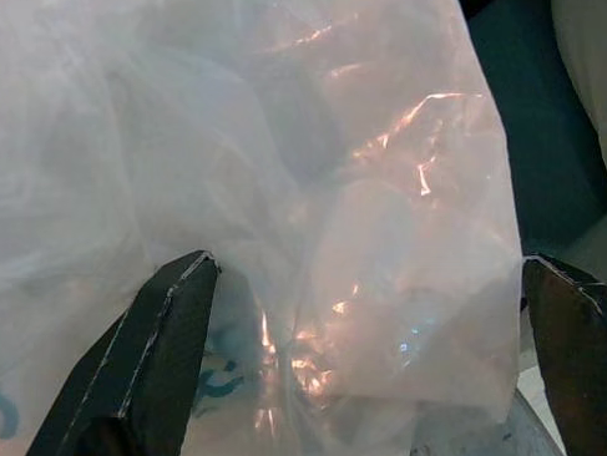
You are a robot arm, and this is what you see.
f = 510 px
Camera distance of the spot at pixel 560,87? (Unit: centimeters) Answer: 40.3 cm, roughly.
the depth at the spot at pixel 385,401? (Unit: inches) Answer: Roughly 4.2 in from the viewpoint.
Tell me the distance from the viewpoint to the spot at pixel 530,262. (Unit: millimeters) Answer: Around 109 mm.
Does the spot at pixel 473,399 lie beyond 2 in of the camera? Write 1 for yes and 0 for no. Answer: 1
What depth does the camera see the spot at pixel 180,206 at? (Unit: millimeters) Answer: 107 mm or so.
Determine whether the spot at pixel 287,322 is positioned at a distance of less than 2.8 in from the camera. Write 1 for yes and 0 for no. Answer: 0
